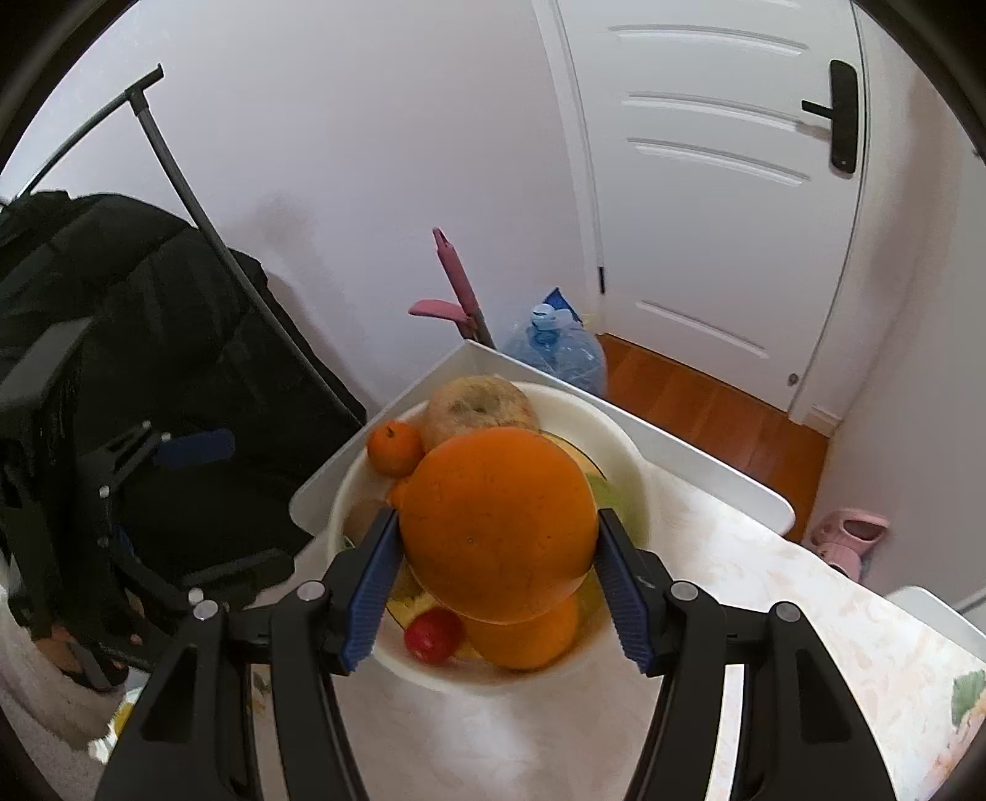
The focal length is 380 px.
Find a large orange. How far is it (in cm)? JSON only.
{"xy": [498, 512], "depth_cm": 9.8}
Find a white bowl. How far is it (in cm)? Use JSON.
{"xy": [566, 415], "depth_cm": 24.5}
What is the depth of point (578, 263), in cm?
116.2
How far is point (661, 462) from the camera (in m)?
0.22
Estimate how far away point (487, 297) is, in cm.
94.7
